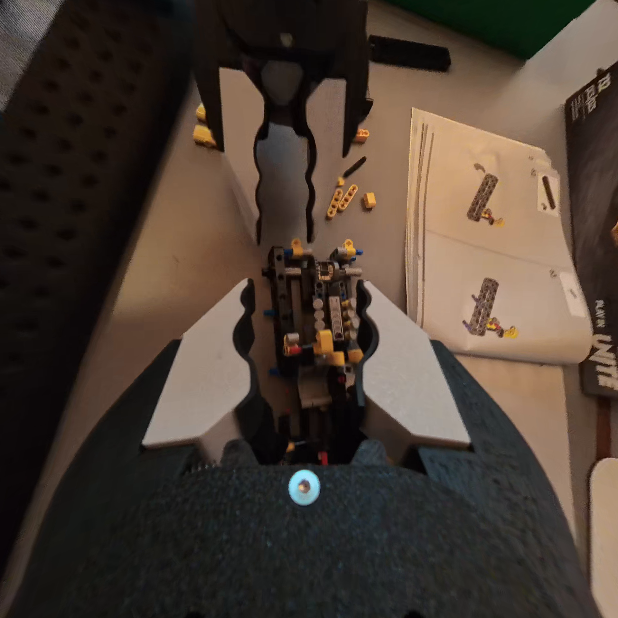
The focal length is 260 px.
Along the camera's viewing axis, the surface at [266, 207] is 9.4 inches out.
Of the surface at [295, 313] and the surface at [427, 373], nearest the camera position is the surface at [427, 373].
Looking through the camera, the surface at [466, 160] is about 11.7 inches away.
